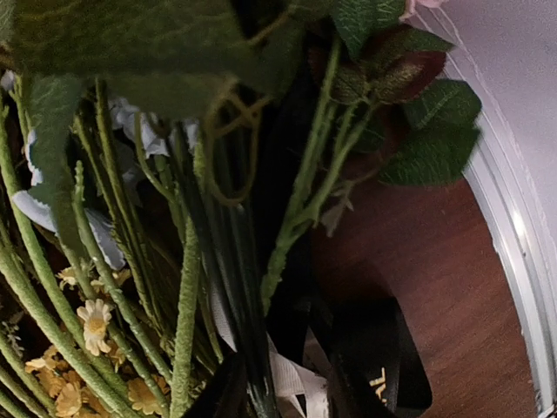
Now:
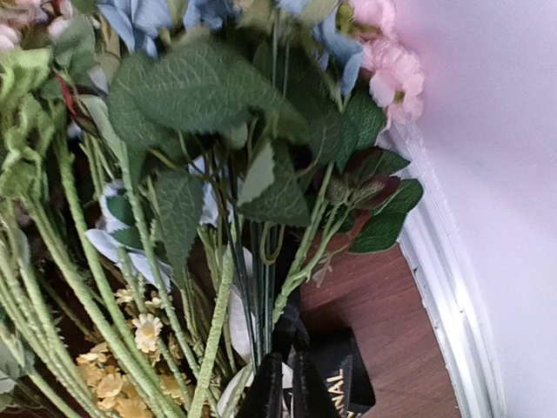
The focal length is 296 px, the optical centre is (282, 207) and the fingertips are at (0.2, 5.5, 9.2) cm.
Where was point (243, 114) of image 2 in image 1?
out of view
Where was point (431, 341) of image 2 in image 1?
[505, 299]
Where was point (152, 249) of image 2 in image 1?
[81, 205]
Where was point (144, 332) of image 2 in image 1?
[91, 326]
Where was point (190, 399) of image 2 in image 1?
[170, 414]
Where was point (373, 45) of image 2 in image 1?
out of view
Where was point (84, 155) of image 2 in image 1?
[14, 102]
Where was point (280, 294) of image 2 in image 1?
[274, 251]
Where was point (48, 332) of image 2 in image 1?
out of view
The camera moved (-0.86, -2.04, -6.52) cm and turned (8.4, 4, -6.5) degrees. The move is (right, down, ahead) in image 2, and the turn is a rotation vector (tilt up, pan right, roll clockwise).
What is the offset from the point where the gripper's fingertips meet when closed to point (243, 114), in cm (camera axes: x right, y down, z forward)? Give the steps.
Same point in image 1: out of view, so can't triangulate
Depth ≈ 10.2 cm
Right of the camera = (x - centre x) × depth / focal length = (243 - 282) × 10.2 / 296 = -1.3 cm
Down from the camera = (y - centre y) × depth / focal length = (114 - 207) × 10.2 / 296 = -3.2 cm
From the fingertips = (right, down, depth) - fingertips = (-1.3, -3.2, 10.2) - (0.2, 5.5, 9.2) = (-1.5, -8.7, 1.0) cm
Between the fingers? no
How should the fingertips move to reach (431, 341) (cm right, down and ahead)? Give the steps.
Same point in image 1: (505, 299)
Lens distortion: too large to triangulate
Depth ≈ 18.3 cm
Right of the camera ≈ 10.9 cm
Down from the camera ≈ 9.9 cm
From the fingertips = (right, down, depth) - fingertips = (10.9, 9.9, 18.3) - (0.2, 5.5, 9.2) = (10.7, 4.4, 9.1) cm
Between the fingers? no
